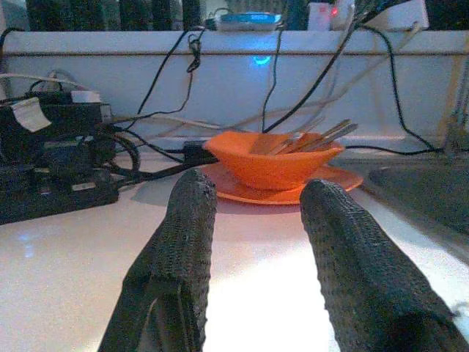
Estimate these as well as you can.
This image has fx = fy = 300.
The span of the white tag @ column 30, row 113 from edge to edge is 0.040m.
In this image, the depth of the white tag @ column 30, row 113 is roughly 0.456m.
